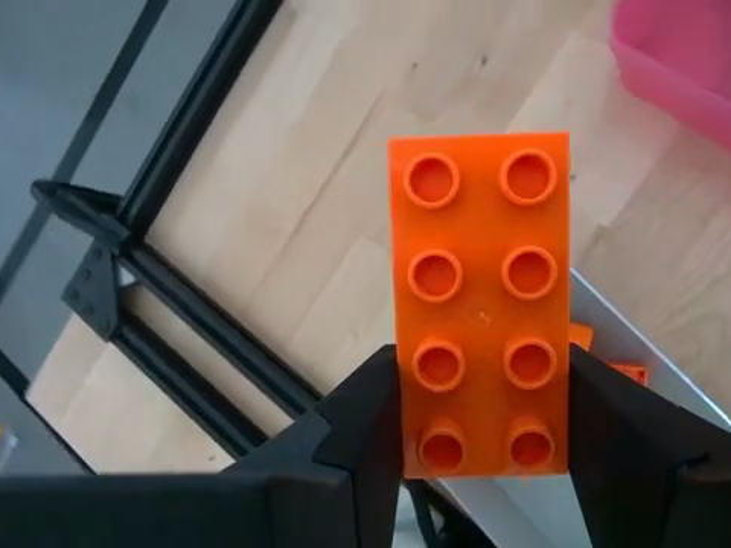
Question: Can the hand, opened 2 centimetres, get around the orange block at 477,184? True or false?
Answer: false

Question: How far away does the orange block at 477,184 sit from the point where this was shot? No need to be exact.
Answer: 9 centimetres

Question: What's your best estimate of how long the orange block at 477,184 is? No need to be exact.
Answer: 6 centimetres

